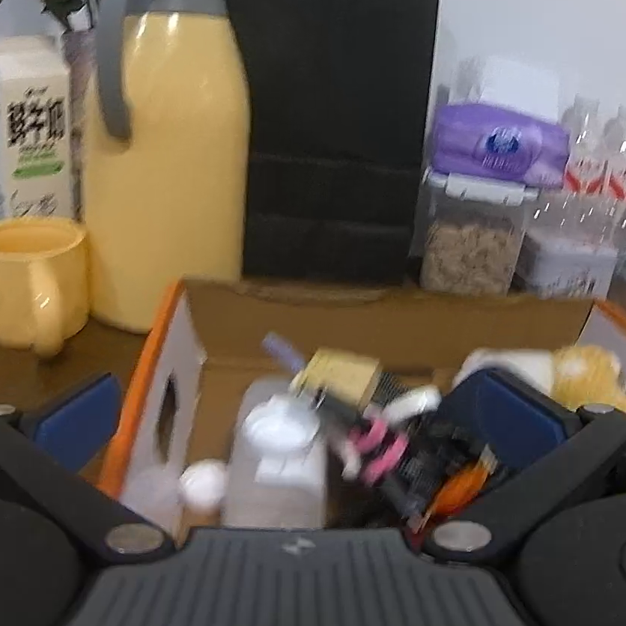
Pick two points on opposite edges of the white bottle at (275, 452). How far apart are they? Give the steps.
Real size: about 4.0 cm
Edges: (232, 451), (327, 455)
Size in pixels = sqrt((327 - 232)^2 + (455 - 451)^2) = 95 px
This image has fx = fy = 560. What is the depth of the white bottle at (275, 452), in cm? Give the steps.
Depth = focal length * real size / size in pixels = 560 * 4.0 / 95 = 23.6 cm
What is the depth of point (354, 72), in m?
0.52
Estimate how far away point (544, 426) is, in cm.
10.3
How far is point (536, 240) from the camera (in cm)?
57.1
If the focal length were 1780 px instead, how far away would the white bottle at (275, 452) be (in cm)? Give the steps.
Depth = focal length * real size / size in pixels = 1780 * 4.0 / 95 = 74.9 cm
